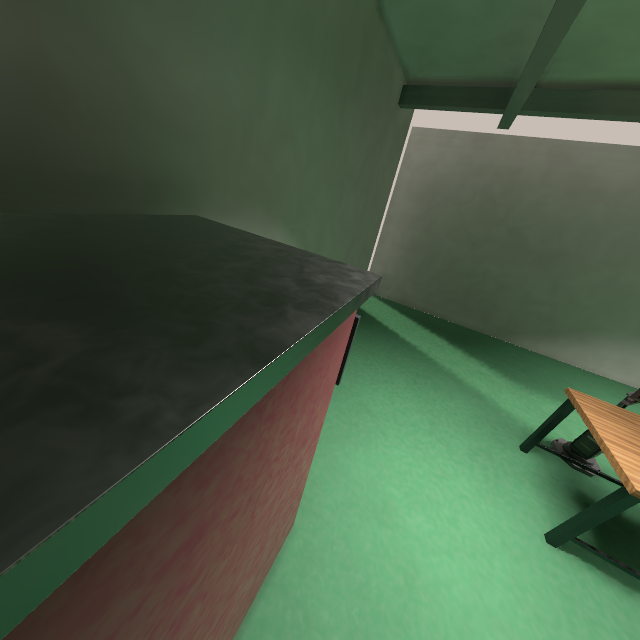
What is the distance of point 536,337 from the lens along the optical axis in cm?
446.1

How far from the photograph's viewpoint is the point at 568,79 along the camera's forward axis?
2.12m

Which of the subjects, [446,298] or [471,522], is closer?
[471,522]

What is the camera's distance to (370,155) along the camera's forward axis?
2641 millimetres

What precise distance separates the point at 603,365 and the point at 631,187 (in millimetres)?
2932

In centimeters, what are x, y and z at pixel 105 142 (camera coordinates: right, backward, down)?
(-72.4, -77.2, -59.9)

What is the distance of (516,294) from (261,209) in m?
5.04

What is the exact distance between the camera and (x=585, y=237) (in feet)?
12.10

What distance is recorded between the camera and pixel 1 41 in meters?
0.56

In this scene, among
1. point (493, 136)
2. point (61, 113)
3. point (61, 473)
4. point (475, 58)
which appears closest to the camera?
point (61, 473)

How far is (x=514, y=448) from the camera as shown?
2.44 metres

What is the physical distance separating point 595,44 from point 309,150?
2.27m

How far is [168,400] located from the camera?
0.20 metres

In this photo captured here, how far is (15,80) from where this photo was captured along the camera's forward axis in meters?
0.59

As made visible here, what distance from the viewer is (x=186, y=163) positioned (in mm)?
1010

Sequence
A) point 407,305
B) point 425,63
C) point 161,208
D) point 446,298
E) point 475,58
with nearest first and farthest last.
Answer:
point 161,208 → point 475,58 → point 425,63 → point 446,298 → point 407,305

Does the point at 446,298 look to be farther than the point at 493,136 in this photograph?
Yes

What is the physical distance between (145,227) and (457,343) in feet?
15.72

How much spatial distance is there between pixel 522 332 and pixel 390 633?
16.808 ft

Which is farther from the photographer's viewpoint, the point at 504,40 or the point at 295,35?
the point at 504,40

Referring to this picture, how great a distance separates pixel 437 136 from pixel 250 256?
17.100ft

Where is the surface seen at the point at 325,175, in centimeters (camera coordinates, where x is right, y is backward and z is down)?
(4.8, -199.4, -126.0)

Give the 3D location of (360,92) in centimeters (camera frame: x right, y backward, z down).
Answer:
(35.0, -197.8, -196.8)
